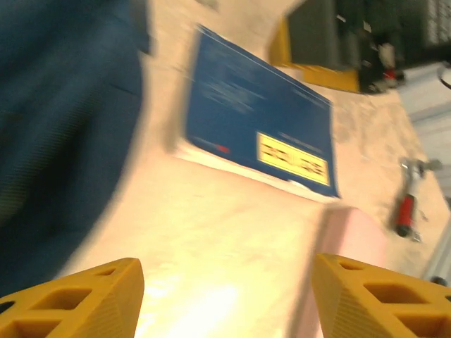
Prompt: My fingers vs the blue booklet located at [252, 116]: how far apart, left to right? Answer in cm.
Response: right 2.6

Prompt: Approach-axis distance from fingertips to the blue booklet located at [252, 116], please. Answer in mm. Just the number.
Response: 188

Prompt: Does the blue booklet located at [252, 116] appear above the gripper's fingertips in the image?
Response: yes

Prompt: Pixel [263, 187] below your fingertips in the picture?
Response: no

